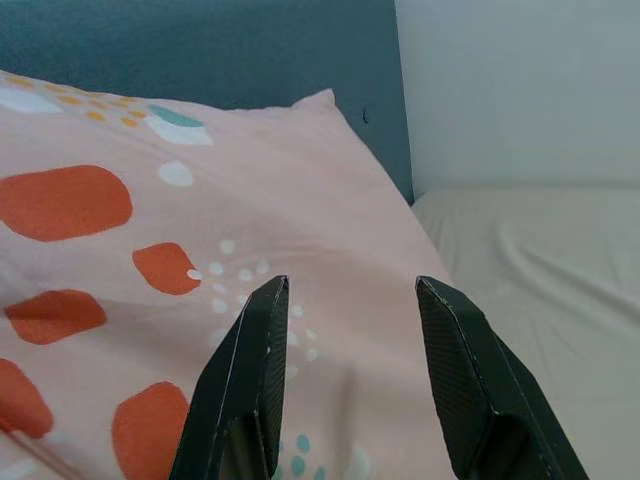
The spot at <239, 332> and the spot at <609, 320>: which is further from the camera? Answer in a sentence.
The more distant is the spot at <609, 320>.

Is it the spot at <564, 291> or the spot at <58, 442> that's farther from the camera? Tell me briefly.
Looks like the spot at <564, 291>.

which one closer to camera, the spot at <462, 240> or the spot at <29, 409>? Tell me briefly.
the spot at <29, 409>

